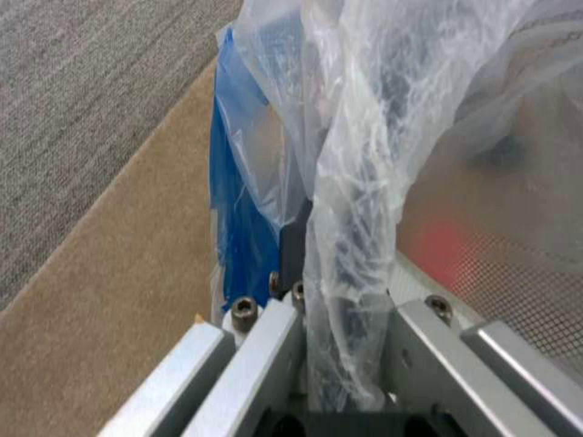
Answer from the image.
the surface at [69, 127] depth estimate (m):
0.47
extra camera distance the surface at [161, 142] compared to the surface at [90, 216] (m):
0.07
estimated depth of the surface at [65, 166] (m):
0.45
